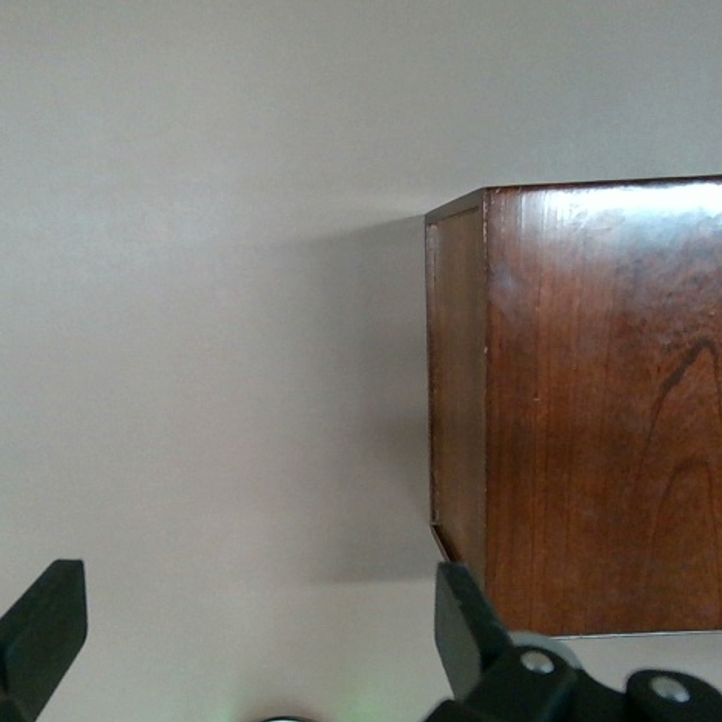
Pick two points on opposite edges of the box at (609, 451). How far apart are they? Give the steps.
True size ≈ 33.7 cm
Edges: (604, 184), (613, 632)
Apparent size = √((613 − 604)² + (632 − 184)²) = 448 px
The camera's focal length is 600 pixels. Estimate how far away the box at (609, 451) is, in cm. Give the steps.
Distance = focal length × true size ÷ apparent size = 600 × 33.7 ÷ 448 = 45.1 cm
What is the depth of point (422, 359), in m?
0.639
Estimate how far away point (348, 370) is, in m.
0.643
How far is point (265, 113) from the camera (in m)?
0.602
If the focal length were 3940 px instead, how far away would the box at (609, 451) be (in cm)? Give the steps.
Distance = focal length × true size ÷ apparent size = 3940 × 33.7 ÷ 448 = 296.4 cm
